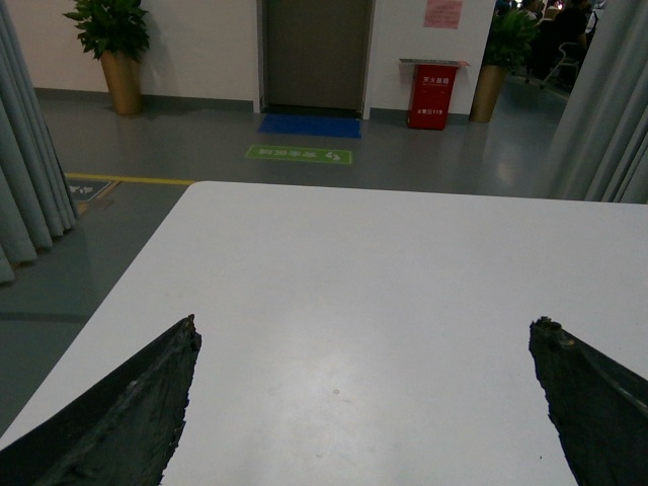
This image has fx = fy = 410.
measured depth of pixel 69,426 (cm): 6
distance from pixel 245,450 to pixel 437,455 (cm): 14
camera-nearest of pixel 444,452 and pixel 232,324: pixel 444,452
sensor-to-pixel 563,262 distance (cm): 55
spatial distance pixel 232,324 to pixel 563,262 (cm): 45
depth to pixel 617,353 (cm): 40
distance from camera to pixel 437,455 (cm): 29
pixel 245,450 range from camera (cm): 29
